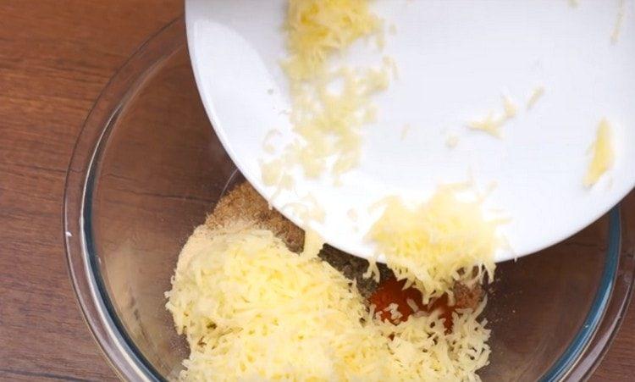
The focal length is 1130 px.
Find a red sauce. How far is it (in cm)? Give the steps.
Location: (401, 301)
Opposite edges: (372, 294), (451, 312)
Size in the image = √((451 - 372)² + (312 - 294)²) = 81 px
Actual size ≈ 3.6 cm
Distance from the camera = focal length × actual size / size in the image = 1130 × 3.6 / 81 = 50.2 cm
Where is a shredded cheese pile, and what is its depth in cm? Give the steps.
Location: (437, 242)
Opposite edges: (369, 232), (496, 249)
Size in the image = √((496 - 369)² + (249 - 232)²) = 128 px
Actual size ≈ 5.4 cm
Distance from the camera = focal length × actual size / size in the image = 1130 × 5.4 / 128 = 47.7 cm
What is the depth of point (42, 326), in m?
0.53
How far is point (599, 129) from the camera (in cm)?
45.9
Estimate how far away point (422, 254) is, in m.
0.47
